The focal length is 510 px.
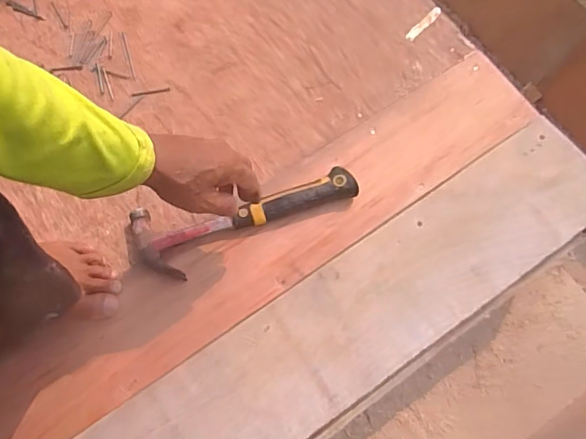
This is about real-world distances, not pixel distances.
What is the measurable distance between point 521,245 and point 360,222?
0.192m

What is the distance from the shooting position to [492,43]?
3.501 ft

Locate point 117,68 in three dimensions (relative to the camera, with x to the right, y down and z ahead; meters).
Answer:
(-0.250, -0.214, 0.695)

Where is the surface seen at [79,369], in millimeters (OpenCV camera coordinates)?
(-248, 174, 559)

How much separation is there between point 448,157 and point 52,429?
0.586 meters

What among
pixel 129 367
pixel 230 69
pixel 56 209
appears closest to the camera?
pixel 129 367

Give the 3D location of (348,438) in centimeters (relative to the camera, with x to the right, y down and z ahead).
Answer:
(8.0, 33.1, 78.4)

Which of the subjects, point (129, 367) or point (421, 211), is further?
point (421, 211)

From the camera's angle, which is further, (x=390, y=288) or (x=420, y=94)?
(x=420, y=94)

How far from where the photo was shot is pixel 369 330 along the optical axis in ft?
1.940

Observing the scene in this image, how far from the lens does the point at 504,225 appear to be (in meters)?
0.661

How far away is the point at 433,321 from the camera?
0.609m

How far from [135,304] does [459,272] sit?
386 millimetres

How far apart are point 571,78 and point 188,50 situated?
665 mm

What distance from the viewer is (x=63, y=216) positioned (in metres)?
0.622

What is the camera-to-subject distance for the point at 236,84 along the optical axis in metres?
0.706

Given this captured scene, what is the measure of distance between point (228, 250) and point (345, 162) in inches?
7.73

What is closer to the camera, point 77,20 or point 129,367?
point 129,367

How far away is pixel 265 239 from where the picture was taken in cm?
62.9

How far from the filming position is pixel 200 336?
57.6 cm

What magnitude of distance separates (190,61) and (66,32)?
0.190 m

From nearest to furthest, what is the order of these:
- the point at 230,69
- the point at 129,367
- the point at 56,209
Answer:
the point at 129,367, the point at 56,209, the point at 230,69

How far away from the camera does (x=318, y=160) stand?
684 mm
